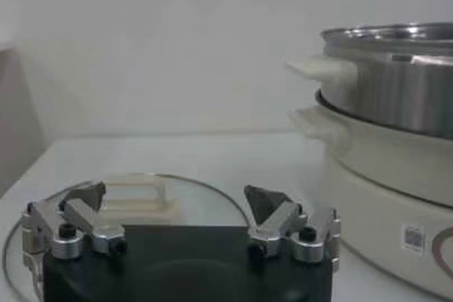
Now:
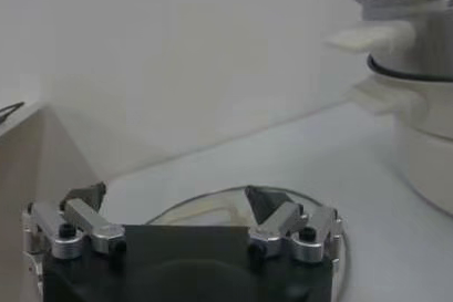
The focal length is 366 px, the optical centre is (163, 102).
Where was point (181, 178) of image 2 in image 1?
[121, 154]
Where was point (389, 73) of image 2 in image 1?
[328, 106]
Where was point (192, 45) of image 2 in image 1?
[169, 35]
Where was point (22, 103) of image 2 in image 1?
out of view
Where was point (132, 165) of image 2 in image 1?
[79, 130]
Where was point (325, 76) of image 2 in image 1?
[279, 101]
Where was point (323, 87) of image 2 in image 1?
[275, 111]
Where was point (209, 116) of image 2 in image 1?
[166, 106]
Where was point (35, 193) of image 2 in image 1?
out of view
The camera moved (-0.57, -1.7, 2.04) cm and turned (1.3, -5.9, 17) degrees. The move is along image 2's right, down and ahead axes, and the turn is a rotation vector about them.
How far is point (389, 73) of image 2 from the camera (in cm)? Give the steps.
Match in image 1: (328, 106)
Lens distortion: small
With the camera's turn undone = (328, 106) rotated by (-1.3, 5.9, -17) degrees = (370, 58)
Disparity in x = 370 − 389 = -19 px
Pixels from centre = 370 − 163 = 207 px
Depth = (focal length × move right − pixels from centre × move ahead) ÷ disparity = (366 × (-0.57) − 207 × 2.04) ÷ (-19) = (-208.62 − 422.28) ÷ (-19) = -630.9 ÷ (-19) = 33.2 cm
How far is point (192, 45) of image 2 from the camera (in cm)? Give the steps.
Match in image 1: (169, 35)
Lens distortion: small
With the camera's turn undone = (169, 35) rotated by (-1.3, 5.9, -17) degrees = (188, 39)
Disparity in y = 39 − 45 = -6 px, too small to triangulate
Depth by eye ≈ 68.7 cm
